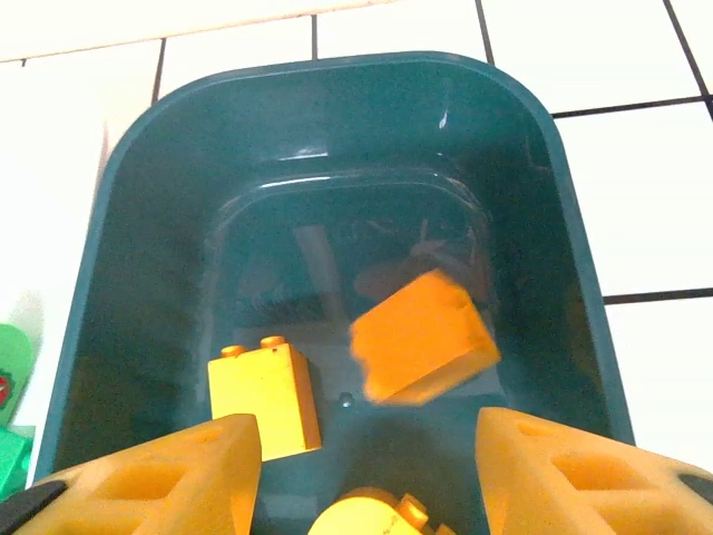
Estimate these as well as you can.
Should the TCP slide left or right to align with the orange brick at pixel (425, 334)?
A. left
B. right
B
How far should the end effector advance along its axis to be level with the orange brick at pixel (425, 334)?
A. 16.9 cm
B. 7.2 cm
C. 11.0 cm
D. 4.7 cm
B
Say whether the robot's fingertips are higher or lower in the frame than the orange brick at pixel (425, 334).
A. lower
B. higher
A
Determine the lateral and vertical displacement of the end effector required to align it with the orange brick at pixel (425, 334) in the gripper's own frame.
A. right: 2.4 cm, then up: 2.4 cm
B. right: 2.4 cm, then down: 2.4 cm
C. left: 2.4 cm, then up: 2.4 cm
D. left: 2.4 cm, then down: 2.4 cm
B
